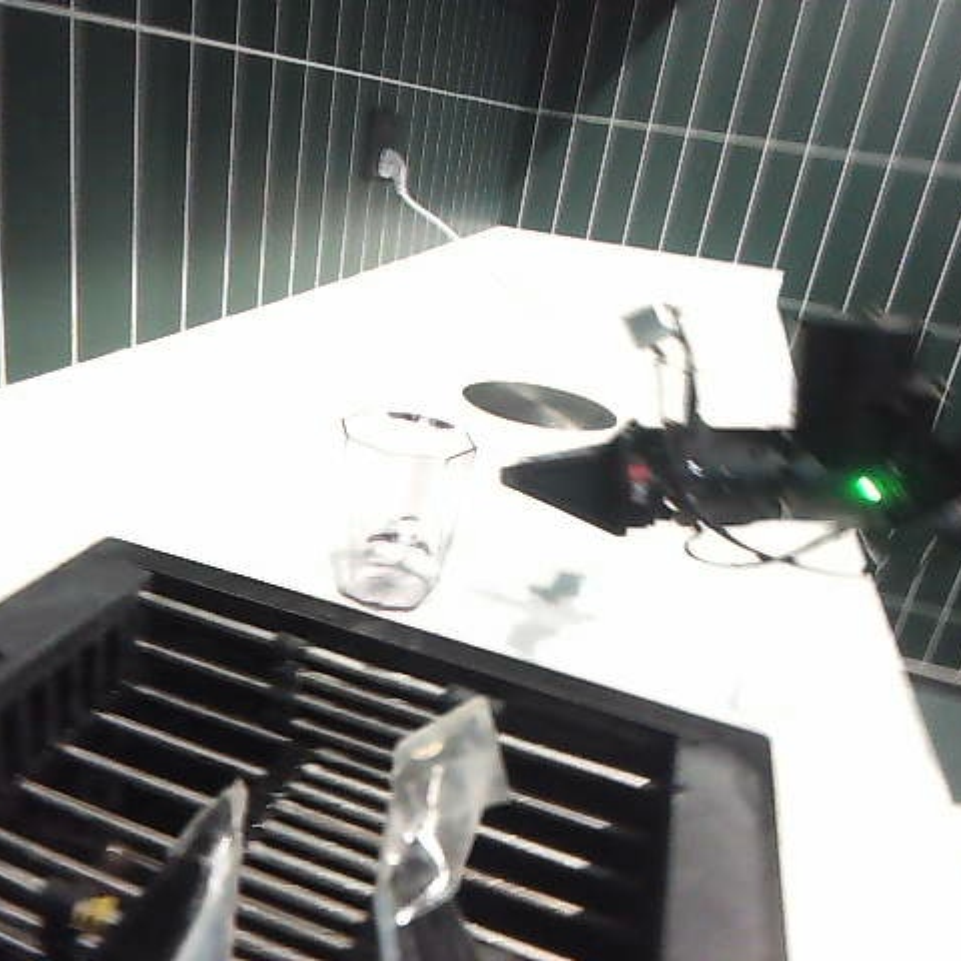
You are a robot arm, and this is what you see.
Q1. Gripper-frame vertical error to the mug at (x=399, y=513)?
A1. Down: 0.186 metres

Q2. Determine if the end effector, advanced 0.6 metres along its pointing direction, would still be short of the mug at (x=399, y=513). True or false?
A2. False

